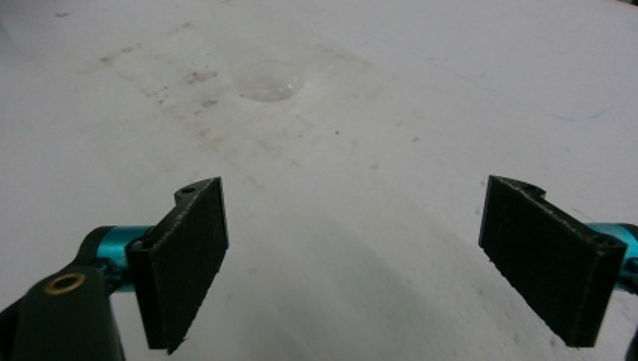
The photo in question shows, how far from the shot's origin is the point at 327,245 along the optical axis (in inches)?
5.62

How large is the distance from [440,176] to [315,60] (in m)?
0.122

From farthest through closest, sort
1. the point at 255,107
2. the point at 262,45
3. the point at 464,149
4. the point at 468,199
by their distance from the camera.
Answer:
the point at 262,45 > the point at 255,107 > the point at 464,149 > the point at 468,199

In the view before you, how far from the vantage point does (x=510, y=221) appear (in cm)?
8.7

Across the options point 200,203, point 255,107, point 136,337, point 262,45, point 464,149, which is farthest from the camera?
point 262,45

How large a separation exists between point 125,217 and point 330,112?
4.81 inches

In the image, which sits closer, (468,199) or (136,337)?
(136,337)

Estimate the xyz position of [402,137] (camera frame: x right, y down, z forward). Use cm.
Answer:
(4.8, -2.5, 18.4)

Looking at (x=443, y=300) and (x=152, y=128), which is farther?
(x=152, y=128)

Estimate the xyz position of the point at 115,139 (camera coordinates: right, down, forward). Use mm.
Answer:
(-113, -24, 182)

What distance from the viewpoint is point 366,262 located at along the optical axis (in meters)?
0.138

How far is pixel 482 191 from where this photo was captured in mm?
161

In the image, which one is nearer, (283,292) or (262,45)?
(283,292)

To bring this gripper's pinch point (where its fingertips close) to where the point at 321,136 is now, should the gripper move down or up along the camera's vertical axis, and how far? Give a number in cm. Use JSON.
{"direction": "up", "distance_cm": 3.4}

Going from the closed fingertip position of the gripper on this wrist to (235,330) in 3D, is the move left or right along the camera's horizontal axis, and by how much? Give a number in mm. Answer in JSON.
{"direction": "left", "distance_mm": 40}

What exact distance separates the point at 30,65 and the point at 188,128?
0.141 m

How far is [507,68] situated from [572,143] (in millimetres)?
74

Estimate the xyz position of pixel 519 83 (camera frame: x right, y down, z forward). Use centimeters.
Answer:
(13.4, -6.5, 21.5)

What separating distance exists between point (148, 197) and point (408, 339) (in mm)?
131

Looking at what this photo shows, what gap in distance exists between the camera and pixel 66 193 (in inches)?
6.24

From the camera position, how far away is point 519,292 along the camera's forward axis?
0.276 ft

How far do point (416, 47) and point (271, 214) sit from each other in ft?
0.572

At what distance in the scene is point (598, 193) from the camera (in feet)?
0.525

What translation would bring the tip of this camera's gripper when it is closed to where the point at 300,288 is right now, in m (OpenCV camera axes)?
(-0.016, 0.035, 0.019)

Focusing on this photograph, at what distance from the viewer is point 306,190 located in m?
0.161

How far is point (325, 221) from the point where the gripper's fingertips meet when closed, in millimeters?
40

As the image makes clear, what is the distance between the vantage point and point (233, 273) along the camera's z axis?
0.442 ft
